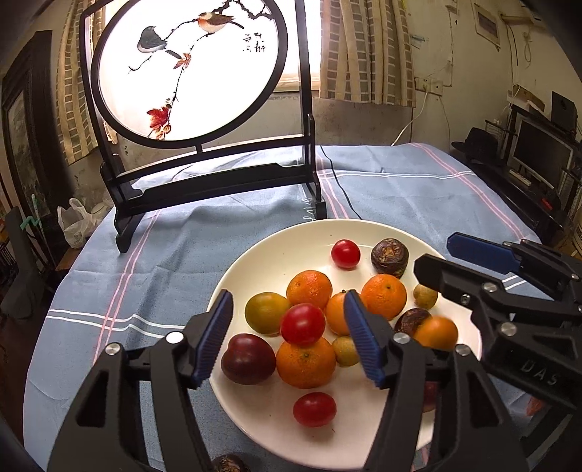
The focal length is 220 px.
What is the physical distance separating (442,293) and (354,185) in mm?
340

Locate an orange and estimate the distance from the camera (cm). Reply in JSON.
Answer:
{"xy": [305, 362], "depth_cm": 13.6}

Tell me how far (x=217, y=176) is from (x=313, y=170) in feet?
0.497

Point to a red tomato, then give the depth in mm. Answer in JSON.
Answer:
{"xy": [302, 324], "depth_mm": 134}

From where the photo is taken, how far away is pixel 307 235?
0.853ft

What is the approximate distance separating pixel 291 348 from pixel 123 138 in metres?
1.248

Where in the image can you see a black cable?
(337,180)

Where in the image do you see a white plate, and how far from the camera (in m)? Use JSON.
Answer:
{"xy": [276, 264], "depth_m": 0.242}

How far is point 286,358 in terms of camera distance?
14.1 centimetres

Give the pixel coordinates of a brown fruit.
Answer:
(227, 464)

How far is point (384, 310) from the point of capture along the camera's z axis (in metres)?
0.175

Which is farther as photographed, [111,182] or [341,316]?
[111,182]

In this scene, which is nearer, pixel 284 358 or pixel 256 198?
pixel 284 358

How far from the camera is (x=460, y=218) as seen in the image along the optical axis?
30.2 cm

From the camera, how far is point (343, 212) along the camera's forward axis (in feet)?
1.079

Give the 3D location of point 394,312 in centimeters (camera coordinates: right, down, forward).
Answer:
(9.4, 6.6, 17.5)

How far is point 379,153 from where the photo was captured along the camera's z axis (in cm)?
50.9

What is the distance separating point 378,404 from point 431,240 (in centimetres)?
23.4

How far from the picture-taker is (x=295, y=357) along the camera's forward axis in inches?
5.47

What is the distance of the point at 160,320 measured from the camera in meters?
0.207

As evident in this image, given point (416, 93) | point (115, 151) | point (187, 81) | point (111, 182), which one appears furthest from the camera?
point (115, 151)

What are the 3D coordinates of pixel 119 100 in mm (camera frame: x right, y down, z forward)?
(-247, -203, 210)

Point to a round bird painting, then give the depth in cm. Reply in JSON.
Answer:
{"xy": [189, 73], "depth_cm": 22.5}
